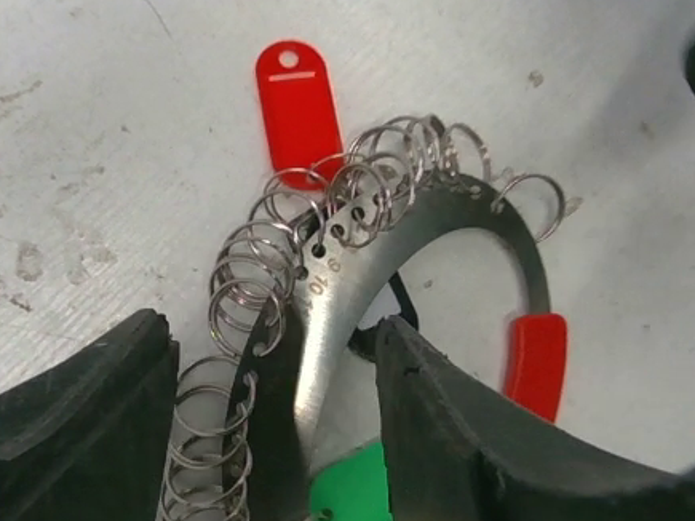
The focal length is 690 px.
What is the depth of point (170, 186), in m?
0.20
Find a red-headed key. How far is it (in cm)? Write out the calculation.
Position in the image: (291, 69)
Endpoints: (286, 42), (312, 188)
Size in the image = sqrt((312 - 286)^2 + (188 - 42)^2) = 148 px
Physical size ≈ 4.7 cm
Depth = focal length * physical size / size in the image = 690 * 4.7 / 148 = 21.9 cm
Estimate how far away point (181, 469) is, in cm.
18.8
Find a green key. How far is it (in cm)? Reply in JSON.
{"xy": [347, 493], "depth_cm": 19.0}
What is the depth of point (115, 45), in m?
0.21
